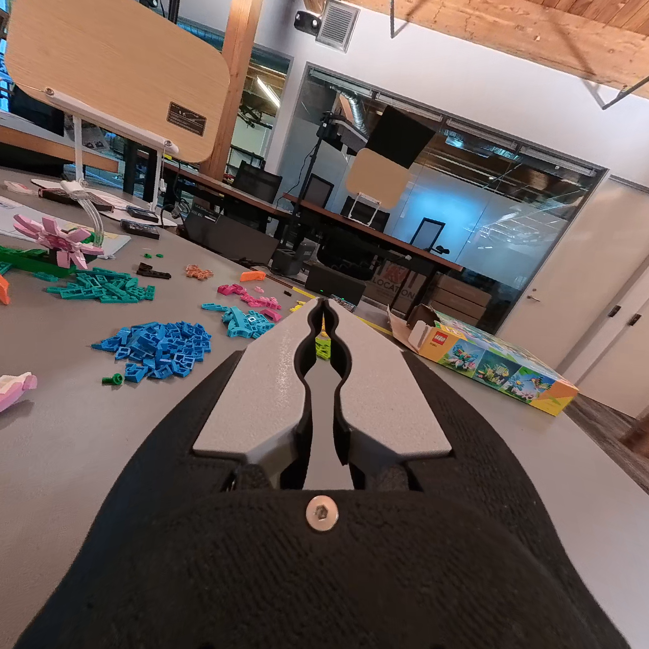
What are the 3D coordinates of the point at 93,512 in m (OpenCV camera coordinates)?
(-0.105, 0.086, 0.124)

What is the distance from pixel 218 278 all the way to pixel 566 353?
468.5cm

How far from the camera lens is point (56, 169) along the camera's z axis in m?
0.666

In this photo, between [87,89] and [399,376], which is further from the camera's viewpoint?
[87,89]

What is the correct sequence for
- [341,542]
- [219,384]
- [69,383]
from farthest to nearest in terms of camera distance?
1. [69,383]
2. [219,384]
3. [341,542]

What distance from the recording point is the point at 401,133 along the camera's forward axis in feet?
4.589

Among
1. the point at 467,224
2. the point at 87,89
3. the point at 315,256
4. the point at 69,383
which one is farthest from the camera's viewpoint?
the point at 467,224

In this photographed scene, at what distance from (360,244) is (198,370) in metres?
1.669

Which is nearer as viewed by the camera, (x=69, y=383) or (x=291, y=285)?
(x=69, y=383)

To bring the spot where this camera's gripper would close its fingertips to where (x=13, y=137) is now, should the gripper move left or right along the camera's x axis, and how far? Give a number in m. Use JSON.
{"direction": "left", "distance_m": 0.630}

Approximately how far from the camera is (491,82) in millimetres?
3023

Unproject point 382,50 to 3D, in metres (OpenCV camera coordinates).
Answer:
(0.672, -3.191, 3.175)

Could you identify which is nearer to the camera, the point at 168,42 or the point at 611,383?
the point at 168,42

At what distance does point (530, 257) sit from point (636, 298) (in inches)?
48.14

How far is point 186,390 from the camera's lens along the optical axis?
21.1 cm

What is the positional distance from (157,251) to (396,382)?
19.92 inches

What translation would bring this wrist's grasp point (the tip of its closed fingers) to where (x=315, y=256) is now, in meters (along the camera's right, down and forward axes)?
(-0.085, -0.655, 2.534)

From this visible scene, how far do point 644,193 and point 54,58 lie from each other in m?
4.857

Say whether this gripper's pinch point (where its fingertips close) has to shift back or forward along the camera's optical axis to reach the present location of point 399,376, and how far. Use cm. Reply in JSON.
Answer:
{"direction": "back", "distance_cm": 6.8}

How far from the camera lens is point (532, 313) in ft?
11.811

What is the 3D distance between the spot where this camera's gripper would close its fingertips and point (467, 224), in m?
4.091

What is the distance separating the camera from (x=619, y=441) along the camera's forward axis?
258.4 centimetres

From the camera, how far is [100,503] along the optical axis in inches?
5.05

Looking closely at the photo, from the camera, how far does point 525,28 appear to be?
2.781 metres

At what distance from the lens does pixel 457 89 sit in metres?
3.113

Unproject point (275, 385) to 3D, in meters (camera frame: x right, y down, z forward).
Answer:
(-0.015, 0.018, 0.083)

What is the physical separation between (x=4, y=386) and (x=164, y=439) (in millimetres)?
158
